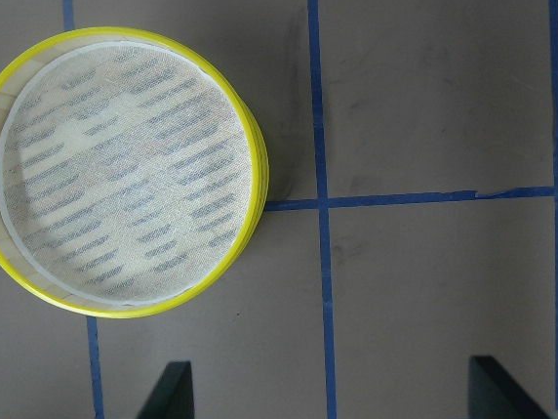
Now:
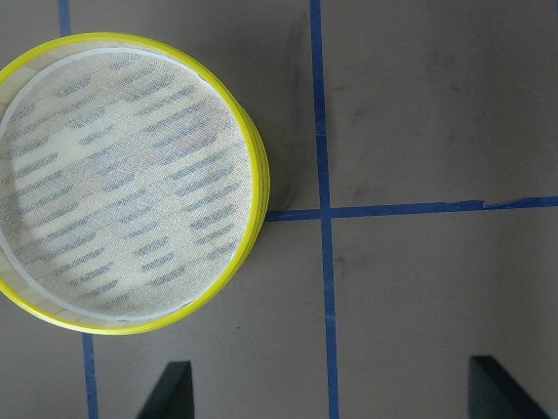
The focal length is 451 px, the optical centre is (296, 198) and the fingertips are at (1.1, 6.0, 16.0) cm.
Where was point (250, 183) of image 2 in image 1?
[250, 173]
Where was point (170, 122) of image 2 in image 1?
[171, 113]
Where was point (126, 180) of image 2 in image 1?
[129, 169]
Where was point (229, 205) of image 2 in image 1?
[230, 194]
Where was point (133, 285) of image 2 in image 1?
[137, 271]
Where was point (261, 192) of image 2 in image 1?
[261, 182]
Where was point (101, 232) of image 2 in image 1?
[107, 220]
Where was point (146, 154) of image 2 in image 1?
[149, 145]
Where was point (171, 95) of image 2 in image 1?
[173, 87]
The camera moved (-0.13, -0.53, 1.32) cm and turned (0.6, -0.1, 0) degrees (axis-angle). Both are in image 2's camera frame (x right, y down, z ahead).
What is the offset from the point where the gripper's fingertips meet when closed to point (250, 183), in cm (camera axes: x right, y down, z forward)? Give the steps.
In image 1: (250, 173)
Lens distortion: small
Without the rotation = (250, 173) rotated by (-0.6, 0.1, 0) degrees = (251, 178)
Parallax in y = 178 - 183 = -5 px, too small to triangulate
Depth by eye ~ 35.2 cm
Right of the camera = (x - centre x) * depth / focal length = (250 - 296) * 35.2 / 451 = -3.6 cm
Down from the camera = (y - centre y) * depth / focal length = (183 - 198) * 35.2 / 451 = -1.2 cm
Offset = (right, down, depth) - fingertips = (-3.6, -1.2, 35.2) - (1.1, 6.0, 16.0) = (-4.7, -7.2, 19.2) cm
Between the fingers? no
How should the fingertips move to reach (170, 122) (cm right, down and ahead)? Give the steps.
In image 1: (171, 113)
Lens distortion: small
Without the rotation = (171, 113) rotated by (-0.6, 0.1, 0) degrees = (172, 118)
Parallax in y = 118 - 122 = -4 px, too small to triangulate
Depth by eye ~ 35.1 cm
Right of the camera = (x - centre x) * depth / focal length = (170 - 296) * 35.1 / 451 = -9.8 cm
Down from the camera = (y - centre y) * depth / focal length = (122 - 198) * 35.1 / 451 = -5.9 cm
Offset = (right, down, depth) - fingertips = (-9.8, -5.9, 35.1) - (1.1, 6.0, 16.0) = (-10.9, -11.9, 19.1) cm
Between the fingers? no
